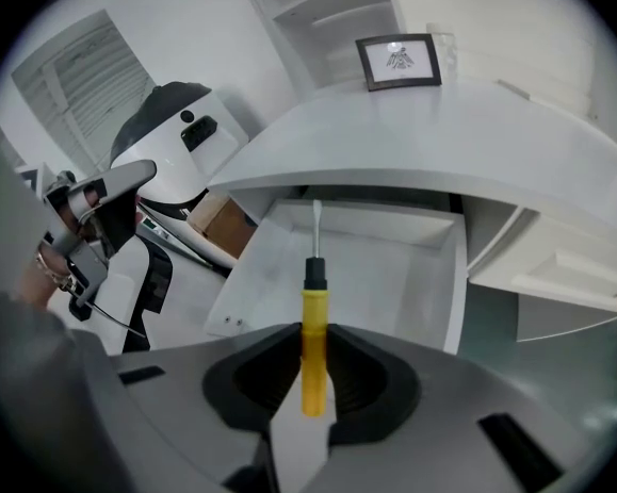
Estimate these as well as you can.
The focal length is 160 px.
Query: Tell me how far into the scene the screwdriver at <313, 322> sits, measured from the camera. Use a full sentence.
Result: From where the picture was taken, the screwdriver at <313, 322> is about 10.2 cm away.
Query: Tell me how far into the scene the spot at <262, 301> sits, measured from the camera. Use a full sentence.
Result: From where the picture was taken, the spot at <262, 301> is about 31.1 cm away.
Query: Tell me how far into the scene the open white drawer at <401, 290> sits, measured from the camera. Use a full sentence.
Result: From where the picture was taken, the open white drawer at <401, 290> is about 22.5 cm away.
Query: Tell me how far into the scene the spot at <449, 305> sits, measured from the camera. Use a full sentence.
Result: From where the picture was taken, the spot at <449, 305> is about 13.8 cm away.
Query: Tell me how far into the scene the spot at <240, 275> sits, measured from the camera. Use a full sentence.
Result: From where the picture was taken, the spot at <240, 275> is about 28.2 cm away.
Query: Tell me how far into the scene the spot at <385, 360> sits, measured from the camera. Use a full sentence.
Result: From where the picture was taken, the spot at <385, 360> is about 5.6 cm away.
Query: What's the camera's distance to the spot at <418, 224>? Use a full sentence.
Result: Relative to the camera, the spot at <418, 224> sits at a depth of 20.2 cm.
